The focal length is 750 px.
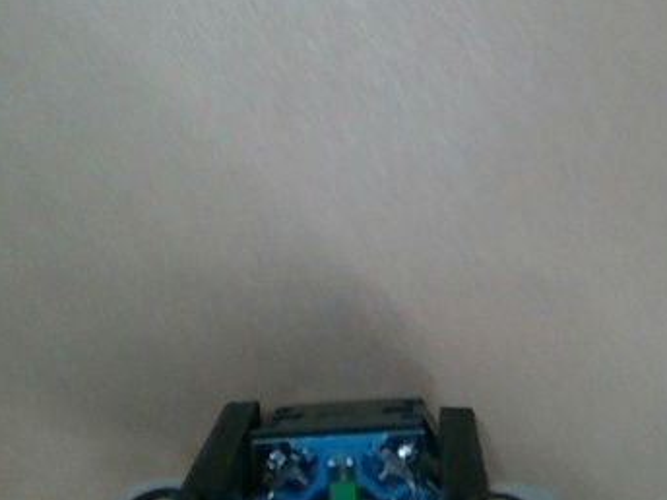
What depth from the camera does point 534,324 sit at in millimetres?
167

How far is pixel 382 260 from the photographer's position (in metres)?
0.170

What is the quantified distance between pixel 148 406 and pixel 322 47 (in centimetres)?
9.0

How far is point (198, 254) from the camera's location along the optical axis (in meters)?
0.173

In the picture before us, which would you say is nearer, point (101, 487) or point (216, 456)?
point (216, 456)

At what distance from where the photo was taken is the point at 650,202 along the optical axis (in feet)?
0.537

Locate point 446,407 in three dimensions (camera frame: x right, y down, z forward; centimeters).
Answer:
(2.4, 3.2, 15.7)

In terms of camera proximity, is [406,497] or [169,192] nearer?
[406,497]

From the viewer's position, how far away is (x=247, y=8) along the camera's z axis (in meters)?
0.170

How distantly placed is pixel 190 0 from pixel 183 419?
95mm

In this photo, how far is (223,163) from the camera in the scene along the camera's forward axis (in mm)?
172

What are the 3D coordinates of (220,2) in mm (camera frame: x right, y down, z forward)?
(-26, -57, 171)

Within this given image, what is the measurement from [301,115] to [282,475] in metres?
0.077

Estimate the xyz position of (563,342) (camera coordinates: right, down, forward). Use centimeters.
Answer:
(5.2, 2.1, 16.7)

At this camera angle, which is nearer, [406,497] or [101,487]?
[406,497]

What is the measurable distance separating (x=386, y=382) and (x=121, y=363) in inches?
2.36

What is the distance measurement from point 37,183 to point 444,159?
93 mm

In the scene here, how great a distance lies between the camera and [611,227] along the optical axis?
165mm

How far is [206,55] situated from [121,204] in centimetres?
3.9

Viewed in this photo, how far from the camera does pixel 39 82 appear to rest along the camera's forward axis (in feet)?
0.575

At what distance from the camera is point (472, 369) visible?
0.555ft
